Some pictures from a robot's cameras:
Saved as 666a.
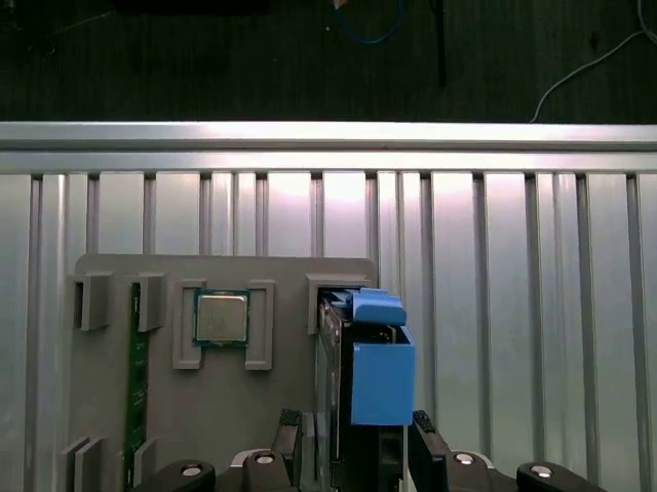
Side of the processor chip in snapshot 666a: left.
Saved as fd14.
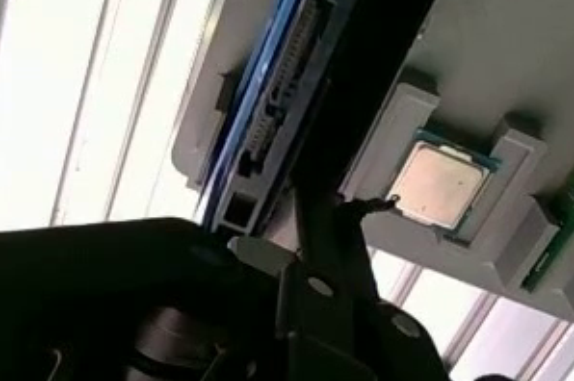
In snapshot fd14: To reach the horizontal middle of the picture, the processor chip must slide left.
